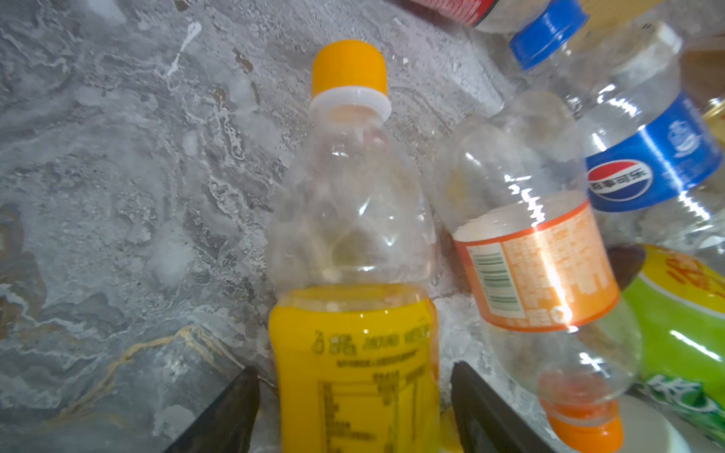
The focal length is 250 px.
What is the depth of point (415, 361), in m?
0.072
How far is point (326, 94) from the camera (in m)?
0.091
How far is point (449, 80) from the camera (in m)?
0.157
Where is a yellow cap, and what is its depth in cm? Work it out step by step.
Position in the image: (348, 63)
Edges: (312, 69), (385, 67)
Apparent size = sqrt((385 - 312)^2 + (69 - 67)^2) = 73 px
Real size ≈ 2.7 cm
Distance = focal length * real size / apparent size = 250 * 2.7 / 73 = 9.2 cm
